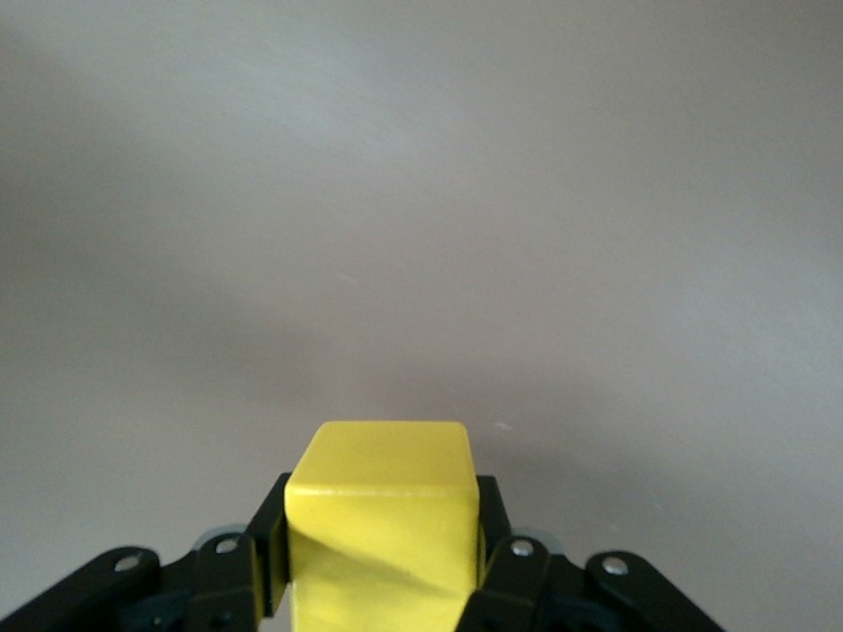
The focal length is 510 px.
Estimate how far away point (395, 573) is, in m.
0.13
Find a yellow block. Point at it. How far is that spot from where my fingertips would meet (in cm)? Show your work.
Where the fingertips would meet: at (391, 503), depth ≈ 16.4 cm
Yellow block: at (382, 503), depth ≈ 12.8 cm
Ahead = object depth − fingertip depth = 12.8 − 16.4 = -3.6 cm
Right of the fingertips ≈ 0.0 cm
Down from the fingertips ≈ -1.3 cm
Distance = √(ahead² + right² + down²) = √((-3.6)² + 0.0² + (-1.3)²) = 3.8 cm
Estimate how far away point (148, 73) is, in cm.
30.6
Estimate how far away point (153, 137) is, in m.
0.31
